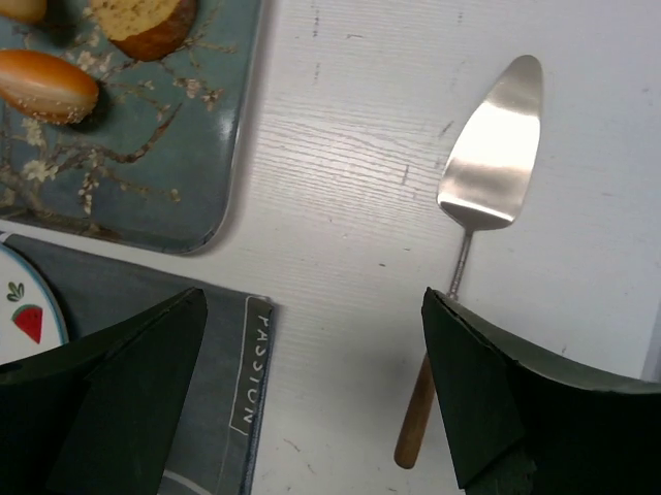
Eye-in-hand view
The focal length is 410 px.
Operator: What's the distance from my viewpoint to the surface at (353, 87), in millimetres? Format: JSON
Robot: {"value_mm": 302}
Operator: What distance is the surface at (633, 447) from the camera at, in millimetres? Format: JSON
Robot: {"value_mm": 52}
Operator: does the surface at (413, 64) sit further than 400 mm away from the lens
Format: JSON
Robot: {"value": false}
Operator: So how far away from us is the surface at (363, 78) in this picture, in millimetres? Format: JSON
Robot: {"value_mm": 300}
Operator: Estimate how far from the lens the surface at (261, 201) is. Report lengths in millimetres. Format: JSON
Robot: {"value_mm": 317}
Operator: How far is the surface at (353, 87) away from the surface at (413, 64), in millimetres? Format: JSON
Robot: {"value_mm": 46}
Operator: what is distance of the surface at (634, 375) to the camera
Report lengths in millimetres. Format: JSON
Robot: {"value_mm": 279}
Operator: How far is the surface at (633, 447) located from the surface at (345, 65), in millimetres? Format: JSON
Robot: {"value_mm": 302}
